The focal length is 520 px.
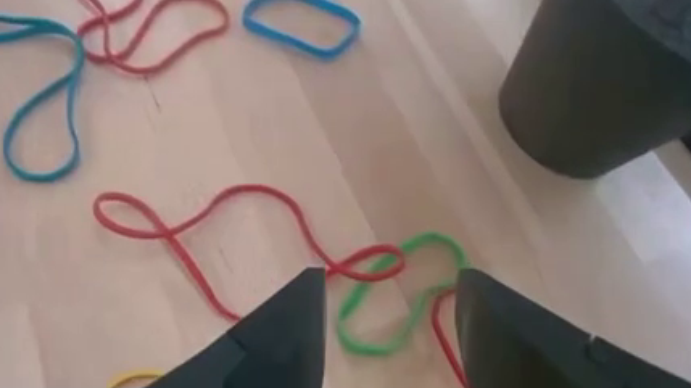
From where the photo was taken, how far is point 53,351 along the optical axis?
0.579 ft

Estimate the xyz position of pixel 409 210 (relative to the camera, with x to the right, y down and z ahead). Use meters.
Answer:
(0.031, 0.008, 0.254)

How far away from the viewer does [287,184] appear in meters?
0.24

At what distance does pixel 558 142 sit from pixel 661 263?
3.48 inches

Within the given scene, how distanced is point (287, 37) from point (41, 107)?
12.7 centimetres

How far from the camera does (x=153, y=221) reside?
211mm

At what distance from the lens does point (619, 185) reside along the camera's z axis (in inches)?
12.17

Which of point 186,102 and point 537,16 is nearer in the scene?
point 186,102

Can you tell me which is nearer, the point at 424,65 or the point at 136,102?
the point at 136,102

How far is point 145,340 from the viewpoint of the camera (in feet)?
0.61

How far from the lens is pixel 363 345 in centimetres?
21.0

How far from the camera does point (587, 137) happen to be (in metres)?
0.27

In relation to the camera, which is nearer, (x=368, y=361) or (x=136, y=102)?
(x=368, y=361)

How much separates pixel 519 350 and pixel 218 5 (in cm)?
26.5

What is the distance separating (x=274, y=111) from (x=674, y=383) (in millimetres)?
222

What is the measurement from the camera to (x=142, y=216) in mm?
212

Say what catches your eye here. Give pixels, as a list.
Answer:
- red band (202, 232)
- green band (385, 295)

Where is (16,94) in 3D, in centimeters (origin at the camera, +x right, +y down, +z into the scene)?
(-14.2, -4.3, 22.5)
